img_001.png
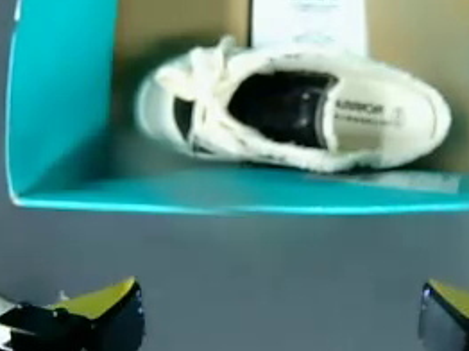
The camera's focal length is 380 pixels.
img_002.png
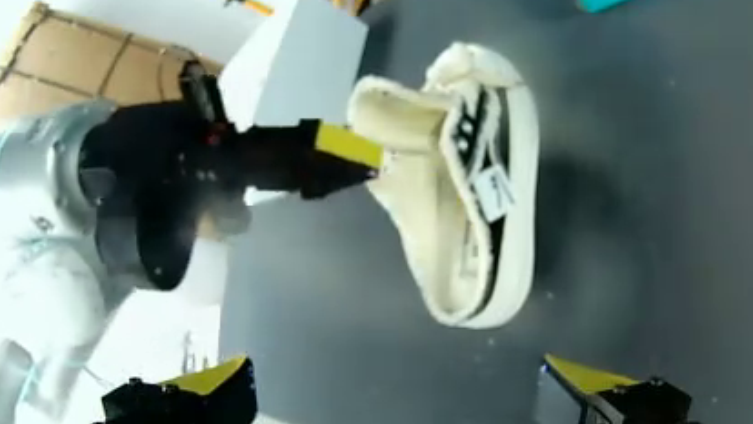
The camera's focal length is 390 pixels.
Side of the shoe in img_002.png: right.
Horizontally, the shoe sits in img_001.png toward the right.
